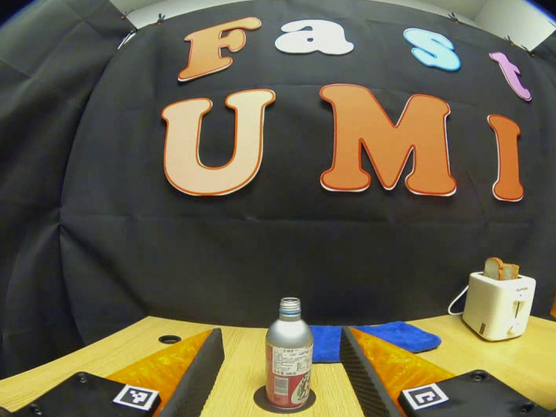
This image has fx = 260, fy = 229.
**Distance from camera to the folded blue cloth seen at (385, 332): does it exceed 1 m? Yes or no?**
no

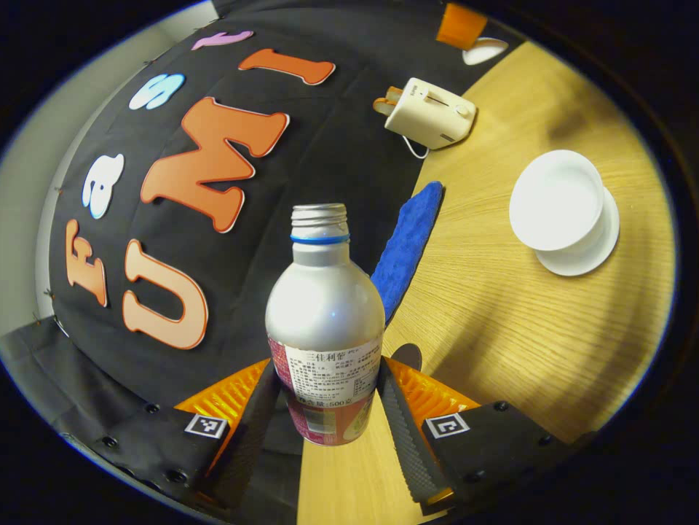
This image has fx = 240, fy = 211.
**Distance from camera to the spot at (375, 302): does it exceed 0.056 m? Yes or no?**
yes

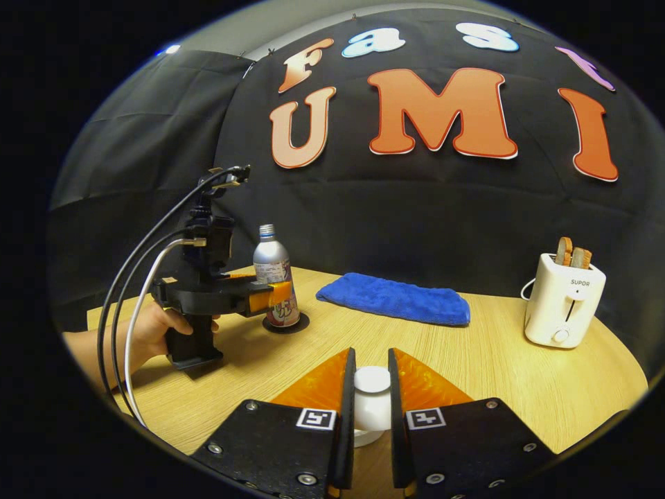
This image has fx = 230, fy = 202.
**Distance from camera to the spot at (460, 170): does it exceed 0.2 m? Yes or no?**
yes

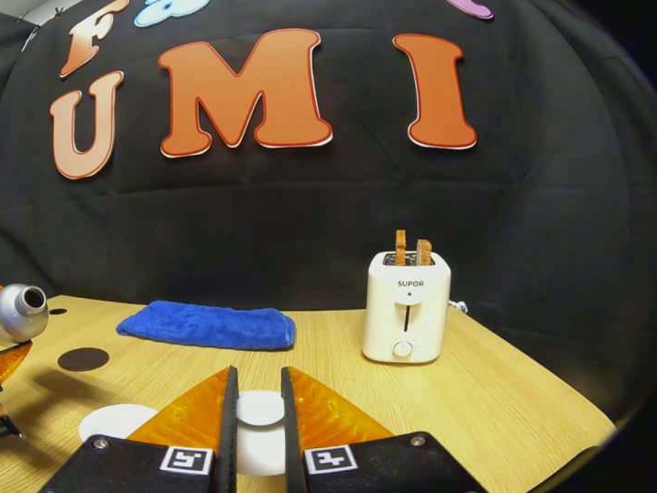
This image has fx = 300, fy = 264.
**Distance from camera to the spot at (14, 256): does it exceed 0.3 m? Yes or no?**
yes

